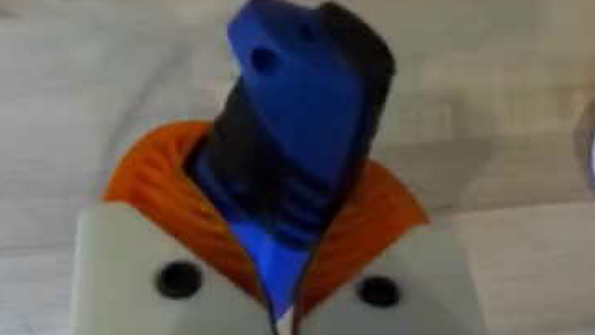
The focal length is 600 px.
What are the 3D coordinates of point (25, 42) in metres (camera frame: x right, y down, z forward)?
(-0.157, -0.072, 0.338)

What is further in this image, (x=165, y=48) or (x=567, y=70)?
(x=567, y=70)

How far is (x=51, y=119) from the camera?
1.140ft

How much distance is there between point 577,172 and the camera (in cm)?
39.1

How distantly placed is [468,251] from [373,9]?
0.164 metres

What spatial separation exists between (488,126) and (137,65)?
218 millimetres

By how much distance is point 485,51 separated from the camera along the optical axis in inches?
14.61

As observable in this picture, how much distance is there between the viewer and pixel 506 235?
1.285ft

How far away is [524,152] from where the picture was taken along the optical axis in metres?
0.385

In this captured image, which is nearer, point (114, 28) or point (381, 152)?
point (114, 28)

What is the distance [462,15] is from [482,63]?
0.105 ft

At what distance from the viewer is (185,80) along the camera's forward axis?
0.353m

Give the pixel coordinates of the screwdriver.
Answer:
(292, 136)

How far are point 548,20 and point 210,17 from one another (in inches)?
8.15

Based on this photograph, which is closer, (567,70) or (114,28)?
(114,28)

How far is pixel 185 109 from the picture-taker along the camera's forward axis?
356mm

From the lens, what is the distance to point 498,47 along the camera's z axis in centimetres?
37.1

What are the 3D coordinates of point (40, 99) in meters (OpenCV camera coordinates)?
(-0.150, -0.040, 0.345)
